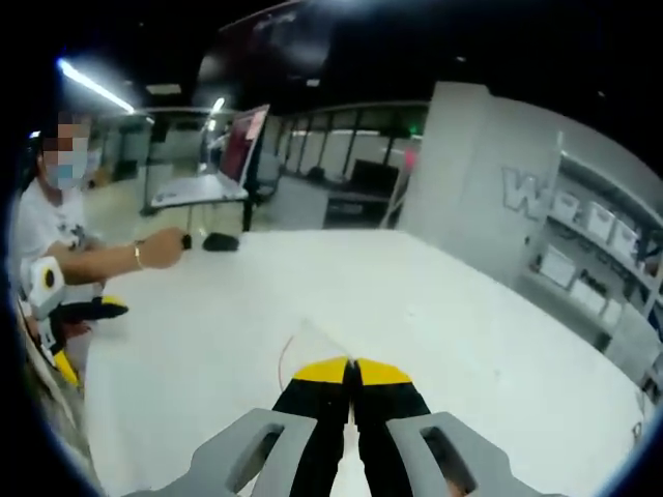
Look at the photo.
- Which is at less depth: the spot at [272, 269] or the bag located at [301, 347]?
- It's the bag located at [301, 347].
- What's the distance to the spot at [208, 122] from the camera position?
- About 3.12 m.
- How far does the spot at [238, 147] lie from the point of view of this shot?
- Its depth is about 0.54 m.
